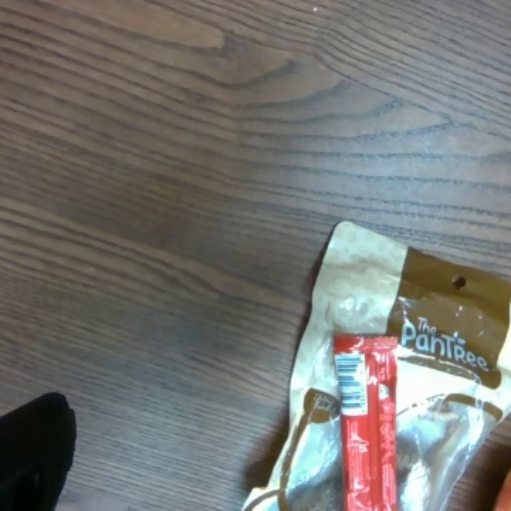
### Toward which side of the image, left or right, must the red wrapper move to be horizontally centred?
left

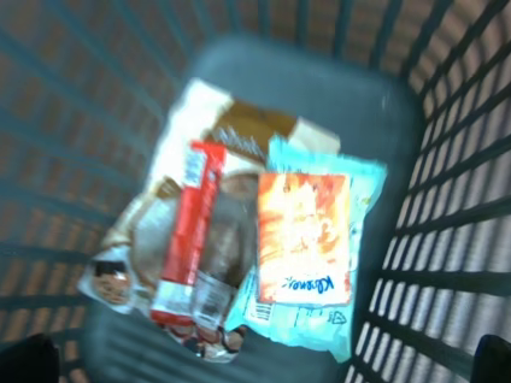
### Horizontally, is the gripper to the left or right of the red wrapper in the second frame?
right

